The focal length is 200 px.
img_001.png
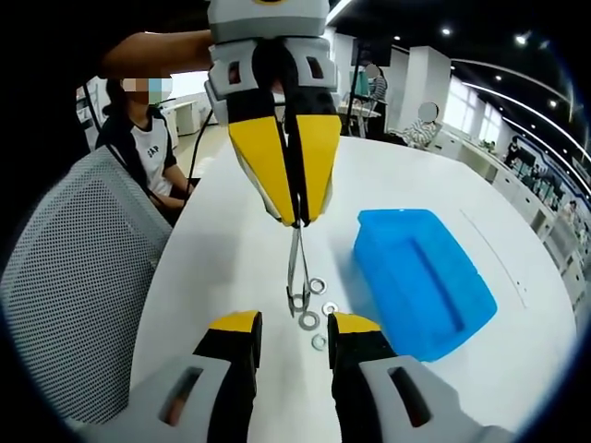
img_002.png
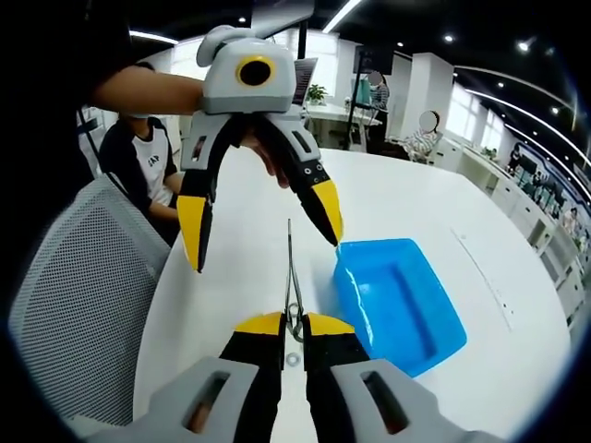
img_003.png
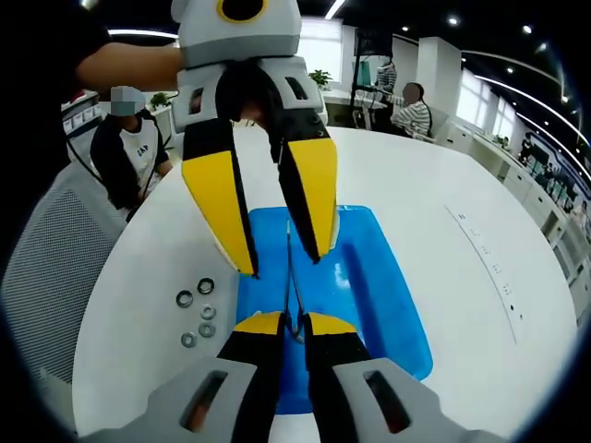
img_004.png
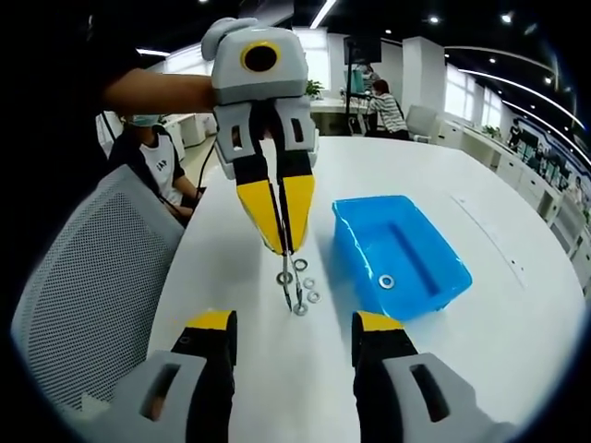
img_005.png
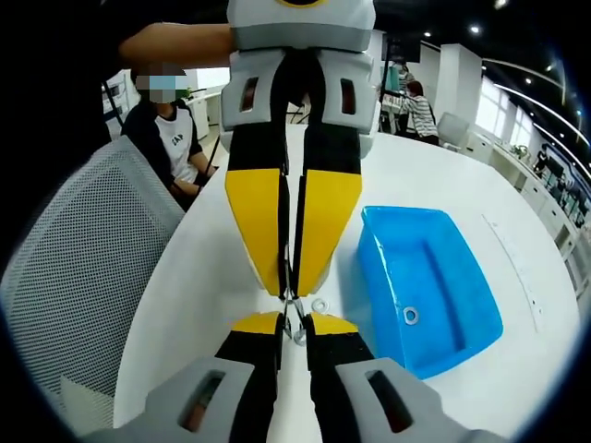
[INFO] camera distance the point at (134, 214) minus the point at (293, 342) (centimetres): 4.9
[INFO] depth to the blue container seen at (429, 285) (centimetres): 17.7
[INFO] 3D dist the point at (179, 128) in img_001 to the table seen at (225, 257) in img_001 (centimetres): 412.5
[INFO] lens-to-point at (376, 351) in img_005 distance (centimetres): 13.3
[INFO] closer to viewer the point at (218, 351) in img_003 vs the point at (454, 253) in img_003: point at (218, 351) in img_003
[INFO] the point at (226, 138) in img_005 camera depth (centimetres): 7.6
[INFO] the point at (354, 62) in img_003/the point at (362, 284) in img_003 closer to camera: point at (362, 284) in img_003
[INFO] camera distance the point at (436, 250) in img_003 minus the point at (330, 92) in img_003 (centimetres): -197.9
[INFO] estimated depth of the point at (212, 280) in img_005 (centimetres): 18.4
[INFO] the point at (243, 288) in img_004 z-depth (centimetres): 21.4
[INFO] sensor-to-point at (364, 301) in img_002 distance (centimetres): 22.3
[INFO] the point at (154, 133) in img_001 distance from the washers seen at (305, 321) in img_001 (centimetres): 80.1
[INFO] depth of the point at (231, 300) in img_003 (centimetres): 16.9
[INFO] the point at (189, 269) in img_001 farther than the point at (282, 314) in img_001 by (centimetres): 2.6
